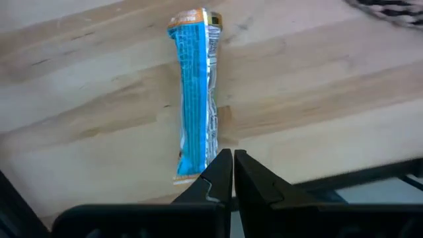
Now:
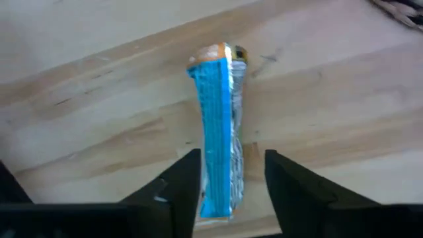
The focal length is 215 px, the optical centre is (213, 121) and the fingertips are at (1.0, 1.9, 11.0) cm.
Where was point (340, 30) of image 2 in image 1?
[300, 4]
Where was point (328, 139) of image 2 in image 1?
[292, 103]
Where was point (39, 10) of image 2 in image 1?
out of view
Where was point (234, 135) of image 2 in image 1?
[210, 93]
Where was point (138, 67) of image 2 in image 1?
[119, 30]
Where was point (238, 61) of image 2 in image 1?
[213, 27]
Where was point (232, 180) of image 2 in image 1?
[207, 138]
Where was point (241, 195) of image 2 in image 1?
[215, 153]
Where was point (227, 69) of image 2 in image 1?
[204, 32]
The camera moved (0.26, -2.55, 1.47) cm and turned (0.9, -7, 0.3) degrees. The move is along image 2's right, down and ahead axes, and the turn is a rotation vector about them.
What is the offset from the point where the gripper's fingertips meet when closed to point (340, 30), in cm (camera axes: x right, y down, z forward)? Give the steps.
Same point in image 1: (300, 4)
Lens distortion: small
Corrected for the turn = (300, 4) rotated by (-0.9, 7, -0.3) degrees = (331, 1)
Disparity in y = 1 - 30 = -29 px
Pixels from centre = 1 - 121 = -120 px
Depth = (focal length * move down - pixels from centre * move ahead) / disparity = (215 * (-2.55) - (-120) * 1.47) / (-29) = (-548.25 - (-176.4)) / (-29) = -371.85 / (-29) = 12.8 cm
Right of the camera ~ 7.7 cm
Down from the camera ~ -5.5 cm
Offset = (right, down, depth) - fingertips = (7.7, -5.5, 12.8) - (1.0, 1.9, 11.0) = (6.7, -7.4, 1.8) cm
Is that point where the fingertips would close? no
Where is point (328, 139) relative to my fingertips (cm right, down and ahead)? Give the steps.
Same point in image 1: (292, 103)
Lens distortion: small
Corrected for the turn = (292, 103) rotated by (-0.9, 7, -0.3) degrees = (323, 105)
Disparity in y = 105 - 139 = -34 px
Pixels from centre = 105 - 121 = -16 px
Depth = (focal length * move down - pixels from centre * move ahead) / disparity = (215 * (-2.55) - (-16) * 1.47) / (-34) = (-548.25 - (-23.52)) / (-34) = -524.73 / (-34) = 15.4 cm
Right of the camera ~ 8.4 cm
Down from the camera ~ 1.3 cm
Offset = (right, down, depth) - fingertips = (8.4, 1.3, 15.4) - (1.0, 1.9, 11.0) = (7.4, -0.6, 4.4) cm
Is that point where the fingertips would close? no
